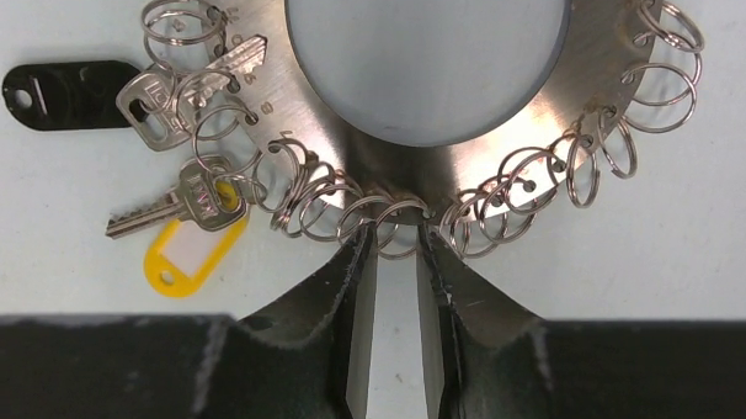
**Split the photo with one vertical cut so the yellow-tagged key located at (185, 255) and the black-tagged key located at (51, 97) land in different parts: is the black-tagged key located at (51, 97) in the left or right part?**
left

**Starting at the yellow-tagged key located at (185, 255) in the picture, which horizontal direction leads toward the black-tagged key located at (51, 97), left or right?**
left

